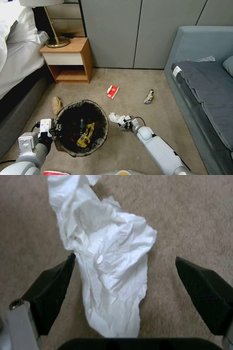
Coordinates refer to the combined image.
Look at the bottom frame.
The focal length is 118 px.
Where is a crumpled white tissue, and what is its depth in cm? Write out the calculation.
Location: (109, 267)
Edge pixels: (77, 260), (156, 235)
Size in the image = sqrt((156 - 77)^2 + (260 - 235)^2) = 83 px
True size ≈ 8.4 cm
Distance from the camera = focal length * true size / size in the image = 118 * 8.4 / 83 = 11.9 cm
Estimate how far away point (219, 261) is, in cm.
14.3
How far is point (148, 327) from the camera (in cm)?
12.2
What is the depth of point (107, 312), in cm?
10.7
